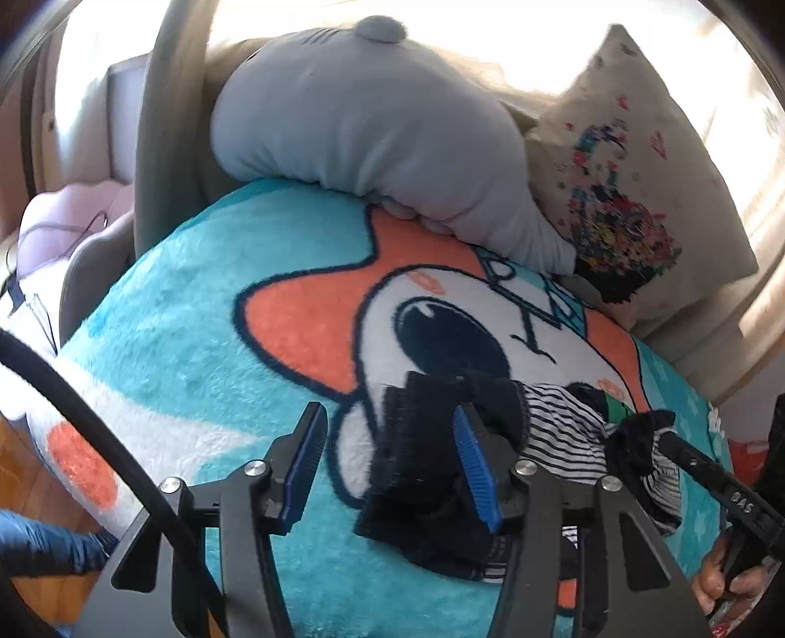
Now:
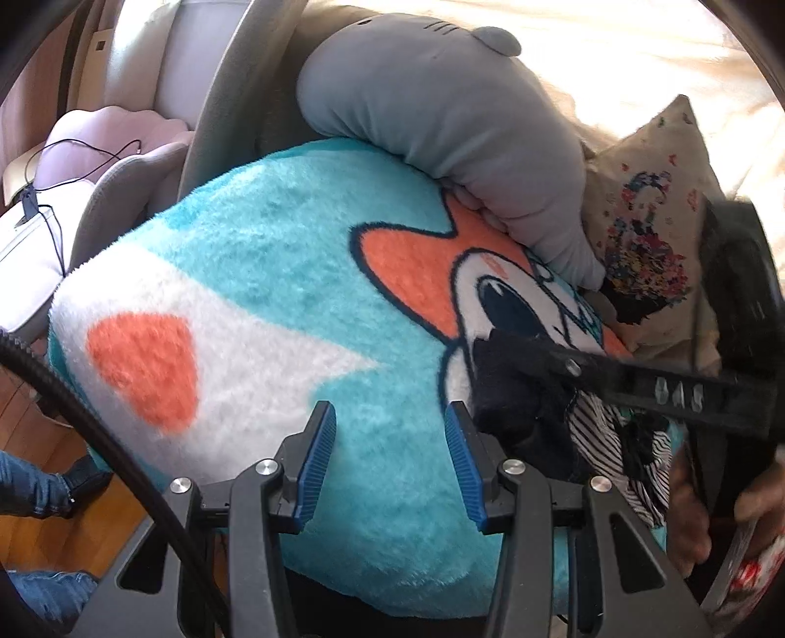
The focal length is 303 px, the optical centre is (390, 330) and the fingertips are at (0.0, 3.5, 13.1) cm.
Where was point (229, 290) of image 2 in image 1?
[128, 389]
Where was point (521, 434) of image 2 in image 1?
[417, 508]
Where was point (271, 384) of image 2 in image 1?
[163, 467]
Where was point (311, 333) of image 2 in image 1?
[193, 418]
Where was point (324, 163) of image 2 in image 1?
[222, 224]
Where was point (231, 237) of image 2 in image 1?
[129, 337]
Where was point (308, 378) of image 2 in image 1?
[192, 459]
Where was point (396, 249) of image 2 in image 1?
[286, 303]
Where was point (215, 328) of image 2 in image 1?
[121, 425]
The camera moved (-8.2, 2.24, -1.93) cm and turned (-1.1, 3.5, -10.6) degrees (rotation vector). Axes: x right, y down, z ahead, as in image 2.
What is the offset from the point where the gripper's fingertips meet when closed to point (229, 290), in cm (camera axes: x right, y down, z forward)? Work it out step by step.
Same point in image 1: (128, 389)
Lens distortion: too large to triangulate
Estimated depth ≈ 13.4 cm
Right of the camera ≈ -8.0 cm
Down from the camera ≈ -2.0 cm
Offset = (right, down, depth) − fingertips = (-8.0, -2.0, 13.4) − (0.0, 3.5, 13.1) = (-8.0, -5.5, 0.3) cm
Between the fingers? no
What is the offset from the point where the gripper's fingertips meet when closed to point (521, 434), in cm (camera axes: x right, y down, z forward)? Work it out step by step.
Same point in image 1: (417, 508)
Lens distortion: too large to triangulate
Estimated depth ≈ 14.4 cm
Right of the camera ≈ 7.0 cm
Down from the camera ≈ 5.5 cm
Offset = (right, down, depth) − fingertips = (7.0, 5.5, 14.4) − (0.0, 3.5, 13.1) = (7.0, 2.0, 1.3) cm
Between the fingers? no
